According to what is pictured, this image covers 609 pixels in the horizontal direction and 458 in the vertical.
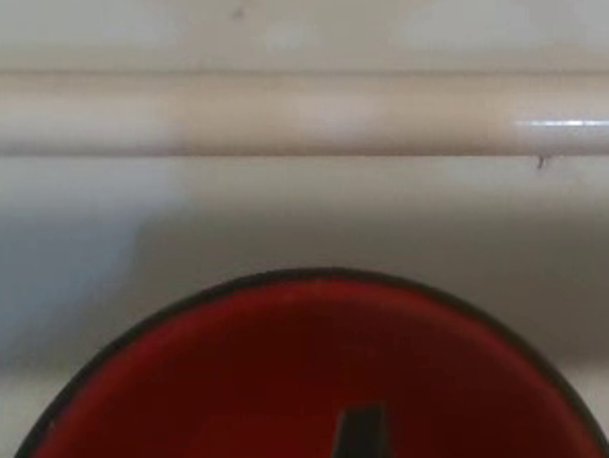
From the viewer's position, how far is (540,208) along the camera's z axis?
389mm

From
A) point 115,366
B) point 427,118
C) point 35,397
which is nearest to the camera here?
point 427,118

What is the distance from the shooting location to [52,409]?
1.022 ft

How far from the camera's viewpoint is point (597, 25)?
0.41 meters

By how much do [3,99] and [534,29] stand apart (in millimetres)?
209

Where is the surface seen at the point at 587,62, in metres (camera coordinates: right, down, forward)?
(0.095, -0.056, 0.410)

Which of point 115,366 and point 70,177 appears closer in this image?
point 115,366

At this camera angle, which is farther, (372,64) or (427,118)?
(372,64)

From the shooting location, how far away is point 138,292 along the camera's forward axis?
38.7 centimetres

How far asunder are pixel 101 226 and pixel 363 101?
6.07 inches

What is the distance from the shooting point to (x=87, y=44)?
421 millimetres

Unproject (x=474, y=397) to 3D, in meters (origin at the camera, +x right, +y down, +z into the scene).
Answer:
(0.045, 0.044, 0.323)

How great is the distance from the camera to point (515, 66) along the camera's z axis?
0.41 m

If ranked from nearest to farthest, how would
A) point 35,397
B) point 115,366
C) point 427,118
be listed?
point 427,118, point 115,366, point 35,397

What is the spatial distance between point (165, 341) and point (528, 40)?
0.583 ft

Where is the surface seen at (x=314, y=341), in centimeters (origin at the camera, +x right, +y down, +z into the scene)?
(0.3, 3.0, 32.6)

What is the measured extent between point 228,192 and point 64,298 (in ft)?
0.19

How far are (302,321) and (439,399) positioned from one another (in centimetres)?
4.5

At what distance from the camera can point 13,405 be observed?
0.38 metres

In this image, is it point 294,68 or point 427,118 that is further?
point 294,68

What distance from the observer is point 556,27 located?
41.5cm

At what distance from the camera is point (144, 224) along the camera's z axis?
0.40 meters

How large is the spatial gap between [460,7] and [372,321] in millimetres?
146
